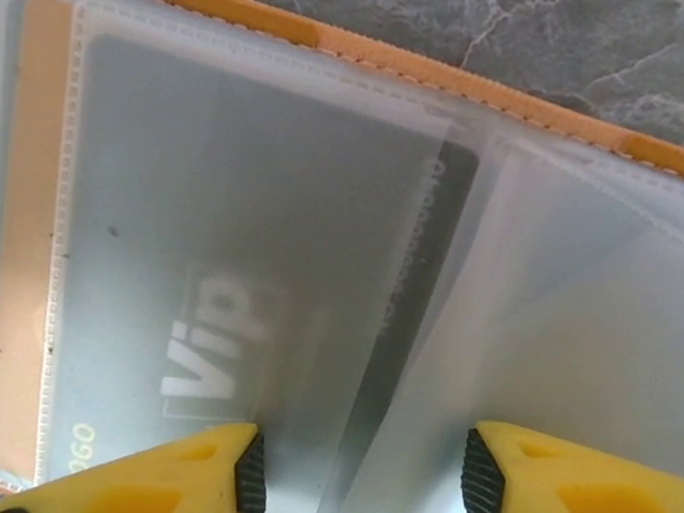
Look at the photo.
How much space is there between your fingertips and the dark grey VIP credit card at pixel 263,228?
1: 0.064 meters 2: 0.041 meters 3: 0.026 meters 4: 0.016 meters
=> 2
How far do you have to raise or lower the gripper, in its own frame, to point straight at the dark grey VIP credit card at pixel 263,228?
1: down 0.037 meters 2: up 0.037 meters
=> 2
